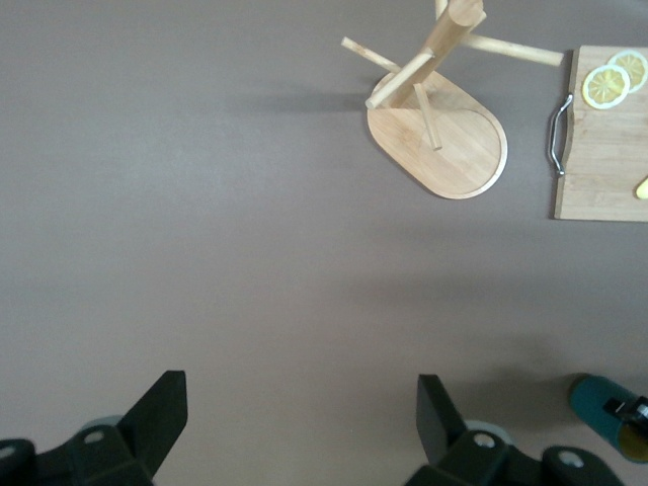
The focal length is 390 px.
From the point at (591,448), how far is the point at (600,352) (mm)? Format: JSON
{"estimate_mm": 164}
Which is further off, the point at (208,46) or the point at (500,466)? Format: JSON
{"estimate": "point at (208,46)"}
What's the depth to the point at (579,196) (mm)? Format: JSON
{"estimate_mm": 567}
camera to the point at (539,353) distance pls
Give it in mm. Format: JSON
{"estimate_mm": 615}
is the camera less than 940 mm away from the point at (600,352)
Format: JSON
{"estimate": true}
